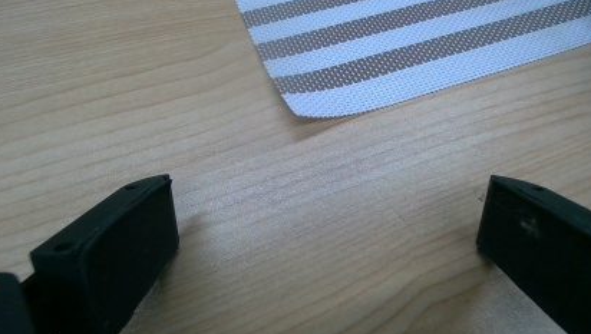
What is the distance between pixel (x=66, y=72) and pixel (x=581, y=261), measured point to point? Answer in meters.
approx 0.173 m
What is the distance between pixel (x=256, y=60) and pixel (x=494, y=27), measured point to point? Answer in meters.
approx 0.107 m
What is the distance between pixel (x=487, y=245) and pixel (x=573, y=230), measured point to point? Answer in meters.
approx 0.030 m
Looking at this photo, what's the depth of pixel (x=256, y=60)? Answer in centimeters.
Around 13.0 cm.
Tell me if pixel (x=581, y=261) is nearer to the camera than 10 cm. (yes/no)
Yes.
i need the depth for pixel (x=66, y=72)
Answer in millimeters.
The camera is 128 mm from pixel (x=66, y=72).
